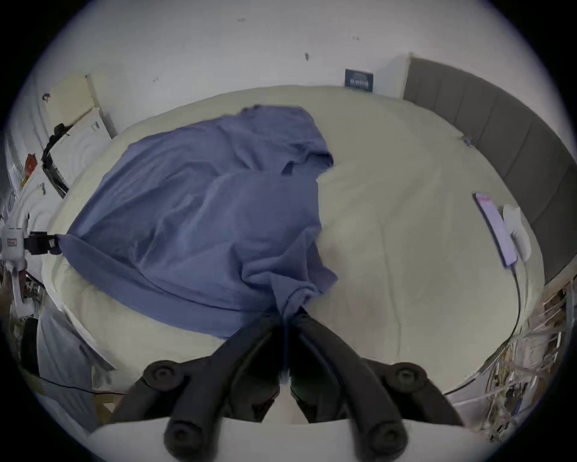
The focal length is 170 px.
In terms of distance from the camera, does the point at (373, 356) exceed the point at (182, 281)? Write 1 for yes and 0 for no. 0
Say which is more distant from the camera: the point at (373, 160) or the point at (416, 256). the point at (373, 160)
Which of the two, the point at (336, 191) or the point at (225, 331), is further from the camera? the point at (336, 191)
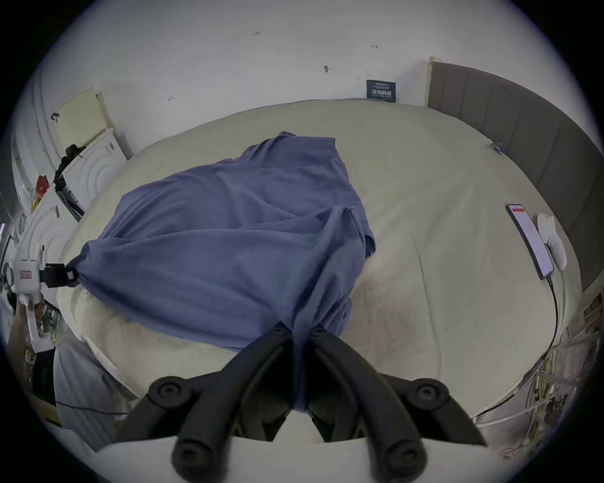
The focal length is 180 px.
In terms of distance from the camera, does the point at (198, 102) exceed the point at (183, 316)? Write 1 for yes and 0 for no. 1
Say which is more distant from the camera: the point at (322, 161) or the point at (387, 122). the point at (387, 122)
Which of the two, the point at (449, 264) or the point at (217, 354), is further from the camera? the point at (449, 264)
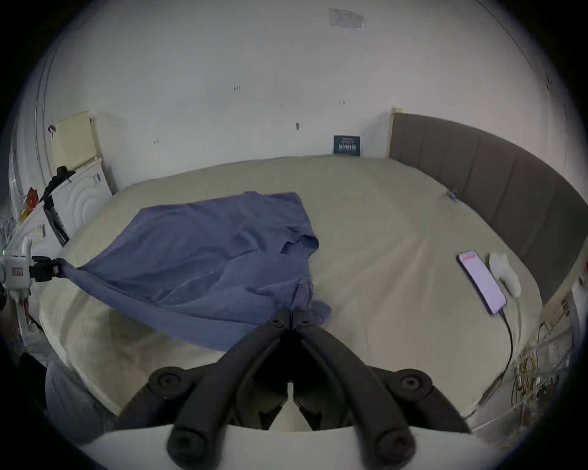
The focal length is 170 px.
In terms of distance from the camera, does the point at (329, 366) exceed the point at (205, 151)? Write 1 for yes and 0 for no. 0
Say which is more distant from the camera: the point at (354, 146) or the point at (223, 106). the point at (354, 146)
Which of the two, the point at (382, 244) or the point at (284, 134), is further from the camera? the point at (284, 134)
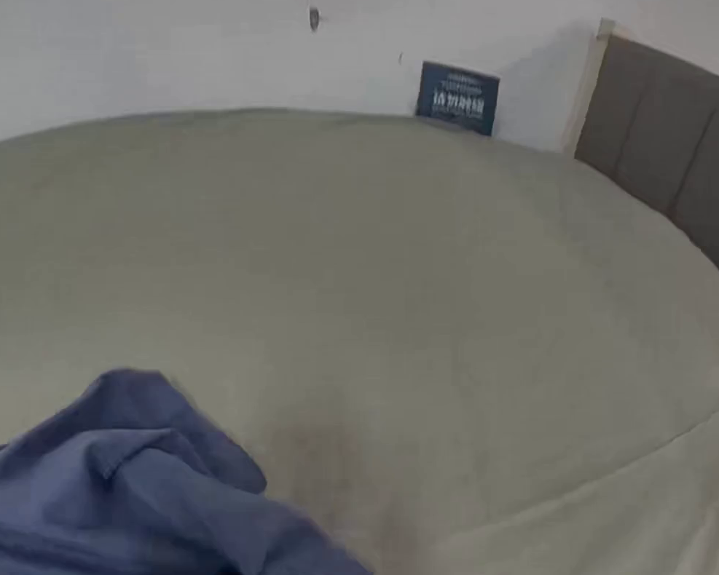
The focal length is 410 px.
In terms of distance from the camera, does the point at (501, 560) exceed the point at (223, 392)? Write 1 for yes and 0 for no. 0
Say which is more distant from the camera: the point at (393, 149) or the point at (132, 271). the point at (393, 149)
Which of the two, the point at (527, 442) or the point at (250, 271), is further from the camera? the point at (250, 271)
